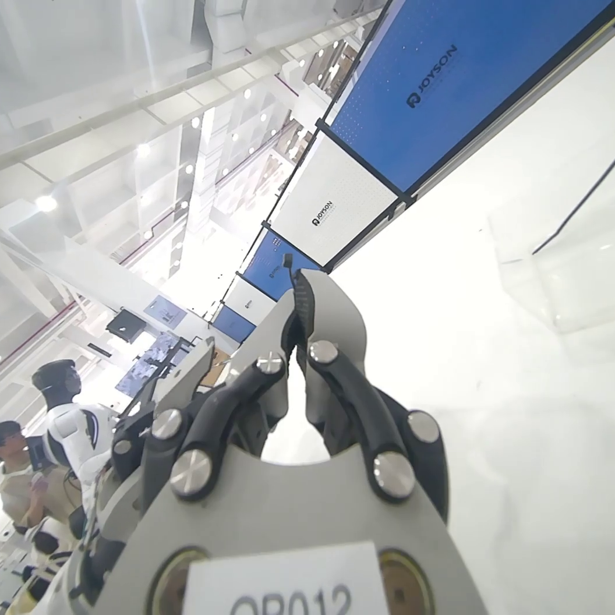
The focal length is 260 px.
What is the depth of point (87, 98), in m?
3.247
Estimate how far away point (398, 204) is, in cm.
230.9
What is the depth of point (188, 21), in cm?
361.4
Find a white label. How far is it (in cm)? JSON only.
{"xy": [338, 579], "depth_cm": 4.2}
